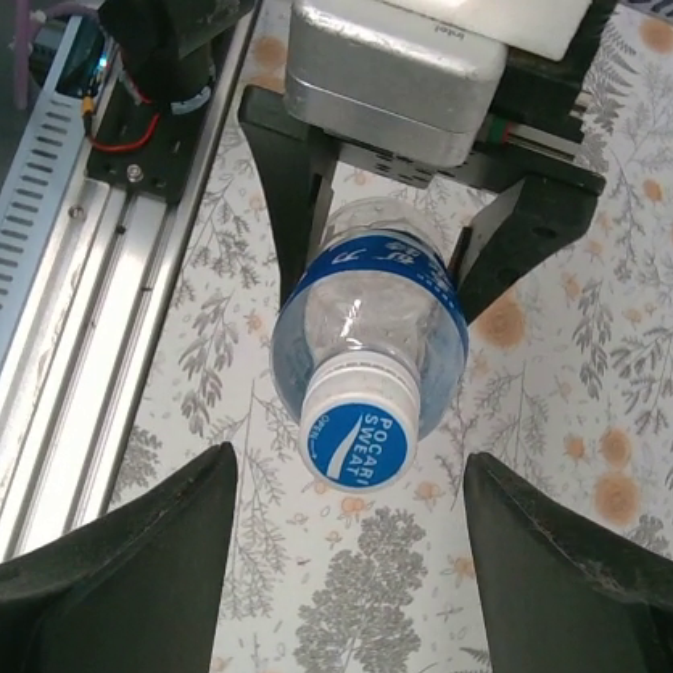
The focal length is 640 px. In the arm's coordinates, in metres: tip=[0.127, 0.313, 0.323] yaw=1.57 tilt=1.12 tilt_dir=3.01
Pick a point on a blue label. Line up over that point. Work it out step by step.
Blue label: at (356, 441)
Going straight down, the gripper lands at: (343, 467)
Error right in the image ≈ 0.002 m
Error up in the image ≈ 0.006 m
Image right, in the arm's axes = (cos(yaw), sin(yaw)) = (cos(1.57), sin(1.57)) = (0.001, 1.000)
Image up, in the arm's axes = (-sin(yaw), cos(yaw)) = (-1.000, 0.001)
Move = error right × image right + error up × image up = 0.002 × (0.001, 1.000) + 0.006 × (-1.000, 0.001) = (-0.006, 0.002) m
Target = tip + move = (0.127, 0.313) + (-0.006, 0.002) = (0.121, 0.315) m
Distance to move = √((-0.006)² + 0.002²) = 0.006 m
Lined up before moving (within 0.02 m)? 0.006 < 0.02, so yes
